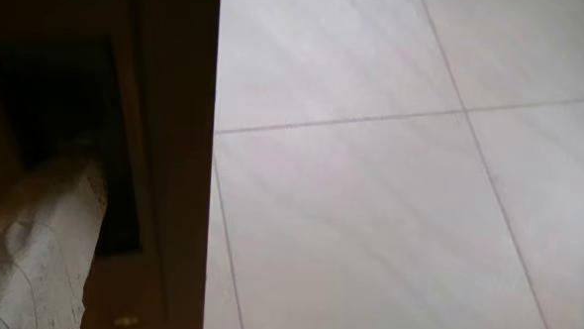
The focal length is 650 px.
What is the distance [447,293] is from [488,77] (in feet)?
1.882

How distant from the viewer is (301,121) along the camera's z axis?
1418 millimetres

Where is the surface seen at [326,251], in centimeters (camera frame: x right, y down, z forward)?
(6.6, 17.5, 127.4)

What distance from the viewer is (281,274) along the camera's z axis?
123.9 centimetres

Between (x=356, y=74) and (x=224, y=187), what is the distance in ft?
1.406

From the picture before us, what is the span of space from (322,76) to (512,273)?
0.597 metres

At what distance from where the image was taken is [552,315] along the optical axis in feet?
4.176

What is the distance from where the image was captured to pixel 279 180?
133.8cm

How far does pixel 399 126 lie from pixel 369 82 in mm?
129

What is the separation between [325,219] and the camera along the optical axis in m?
1.309

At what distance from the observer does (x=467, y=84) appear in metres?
1.538

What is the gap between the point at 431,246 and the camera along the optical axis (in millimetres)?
1311

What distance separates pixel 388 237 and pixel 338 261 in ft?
0.396

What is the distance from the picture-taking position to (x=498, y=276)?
1.299m

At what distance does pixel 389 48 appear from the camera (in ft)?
5.109

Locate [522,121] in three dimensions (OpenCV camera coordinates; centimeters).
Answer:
(53.8, -9.8, 150.7)

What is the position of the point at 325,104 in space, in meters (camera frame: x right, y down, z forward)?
(0.072, -0.130, 1.449)
